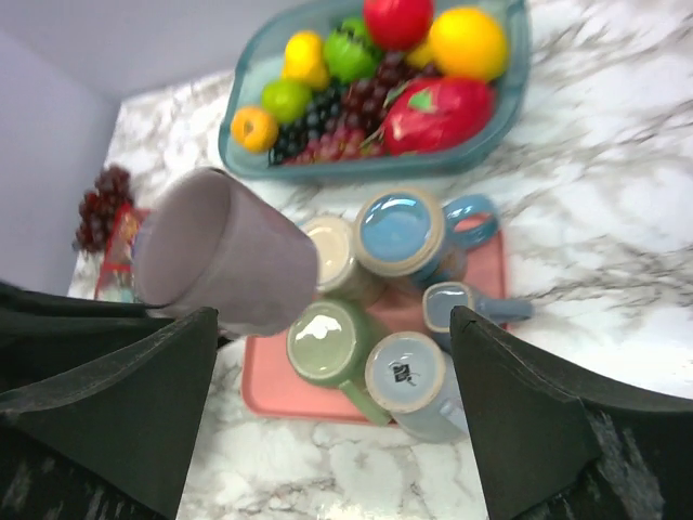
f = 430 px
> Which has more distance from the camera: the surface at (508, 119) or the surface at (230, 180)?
surface at (508, 119)
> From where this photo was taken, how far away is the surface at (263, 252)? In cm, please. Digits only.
24.0
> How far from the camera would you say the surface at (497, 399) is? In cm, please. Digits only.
10.2
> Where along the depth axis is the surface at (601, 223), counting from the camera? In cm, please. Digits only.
40.7
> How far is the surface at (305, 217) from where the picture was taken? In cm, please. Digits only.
55.7
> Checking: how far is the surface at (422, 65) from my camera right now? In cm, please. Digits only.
49.4
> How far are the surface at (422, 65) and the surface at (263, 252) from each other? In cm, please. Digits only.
36.4
